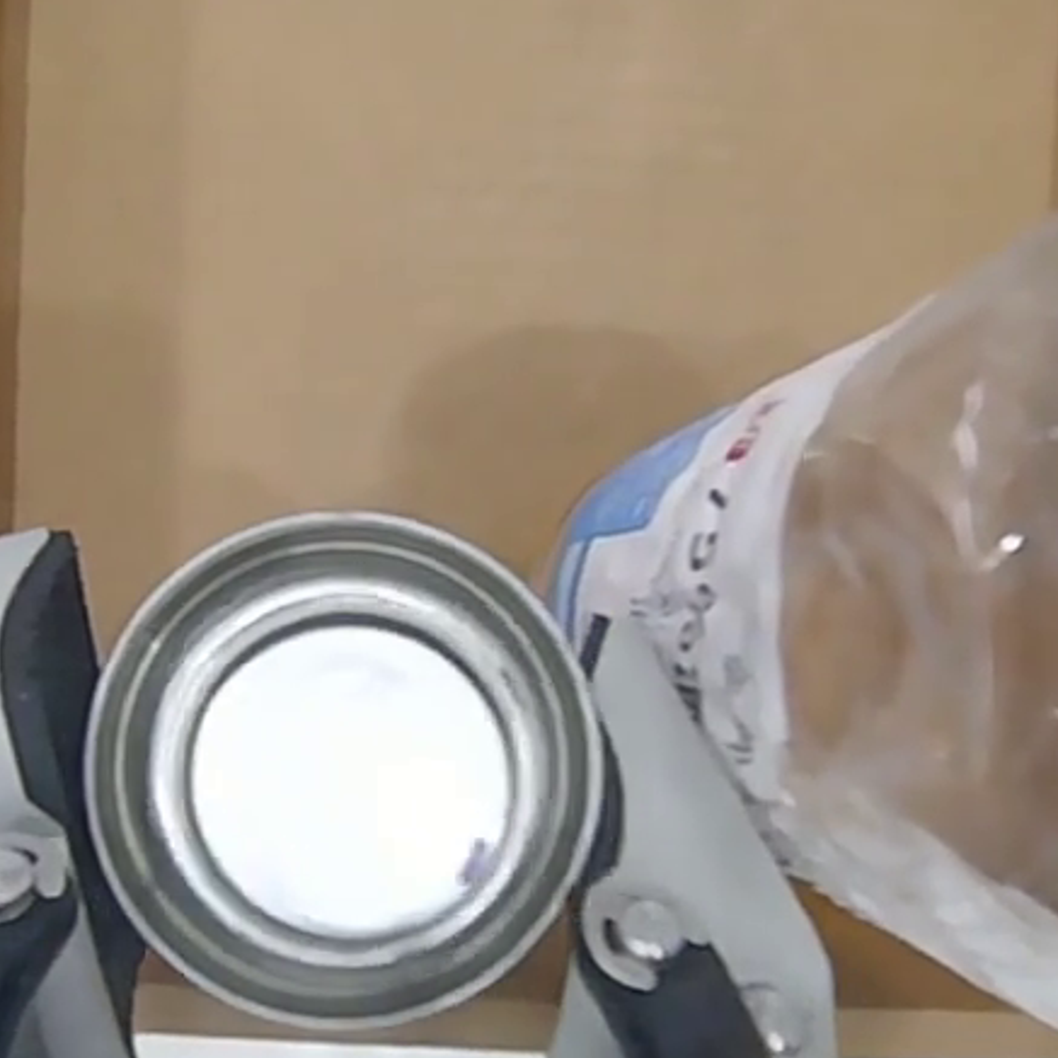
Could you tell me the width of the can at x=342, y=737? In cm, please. 4.6
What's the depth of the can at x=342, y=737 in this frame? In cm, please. 10.3
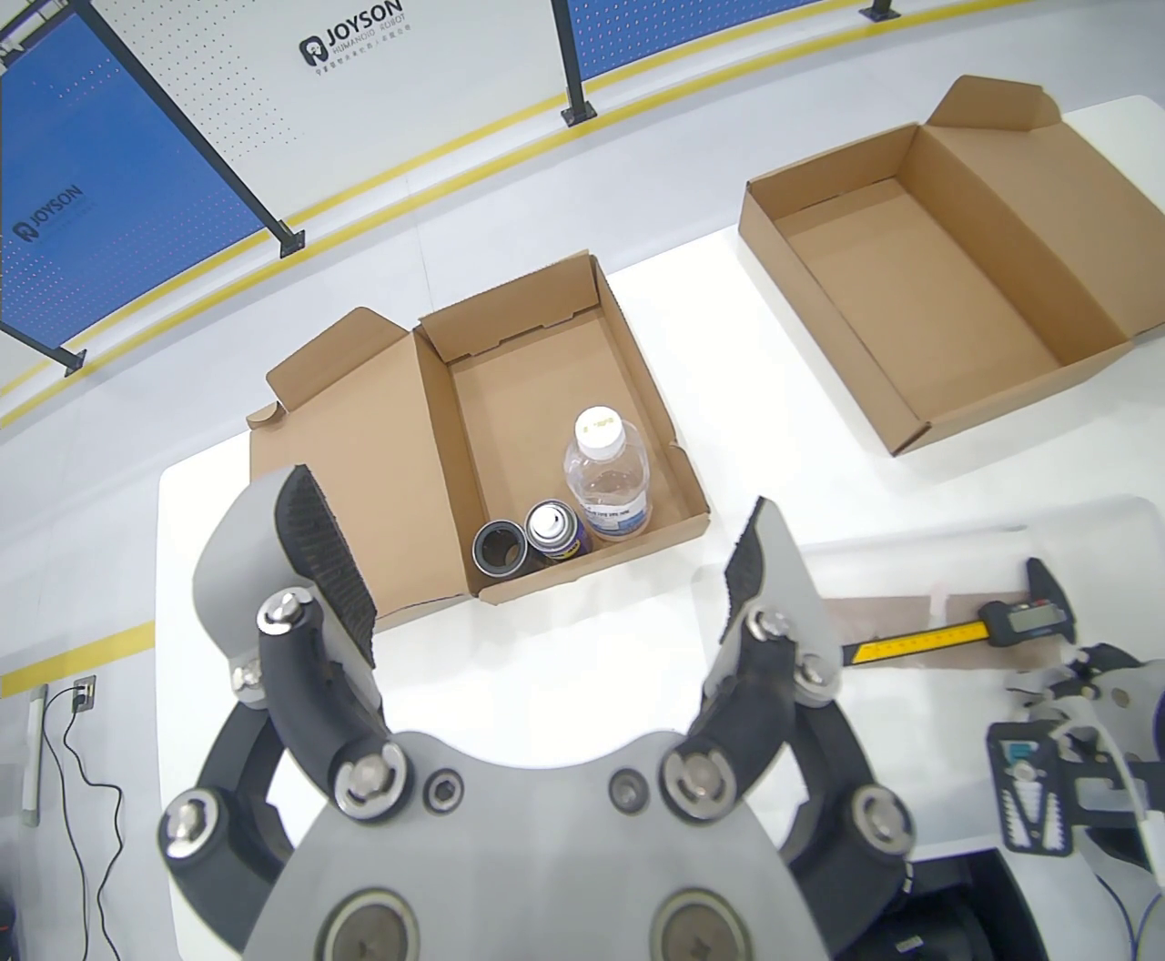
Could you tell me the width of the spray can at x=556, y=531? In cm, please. 4.2
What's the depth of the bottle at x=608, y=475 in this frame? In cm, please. 29.6
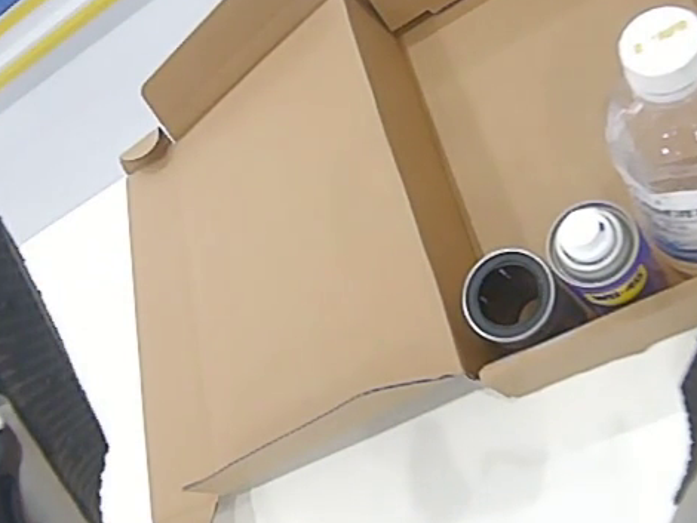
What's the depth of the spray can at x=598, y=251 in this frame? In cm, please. 32.2
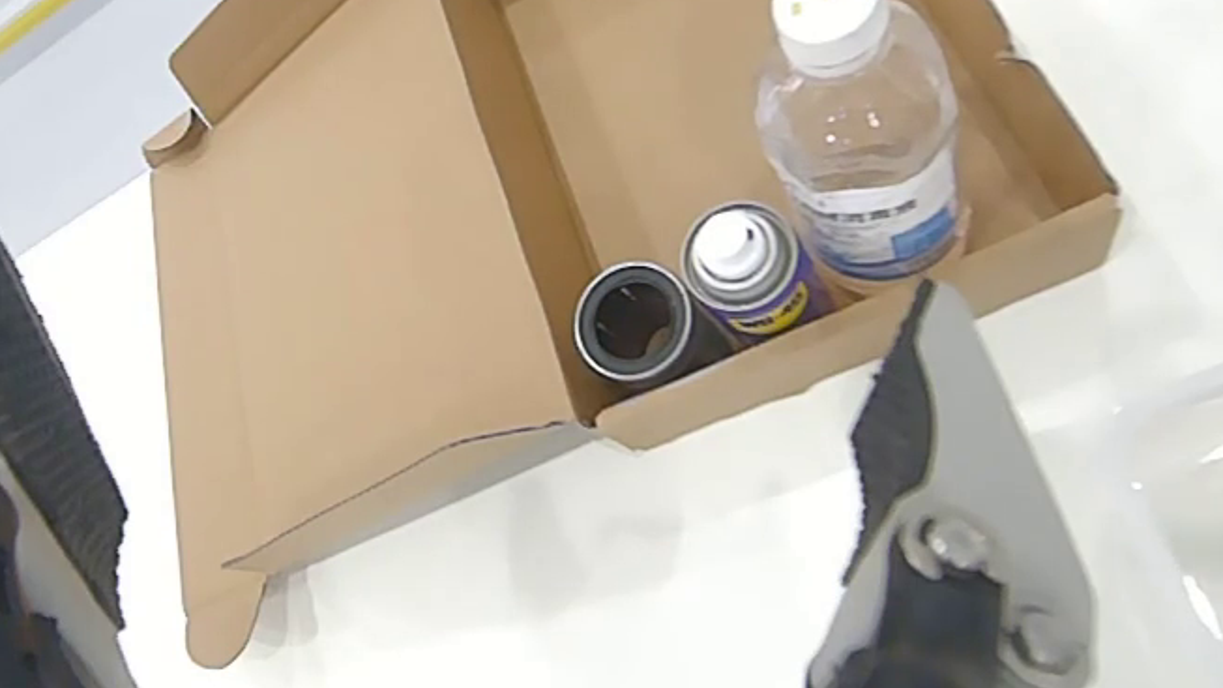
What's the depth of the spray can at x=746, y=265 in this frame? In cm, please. 32.3
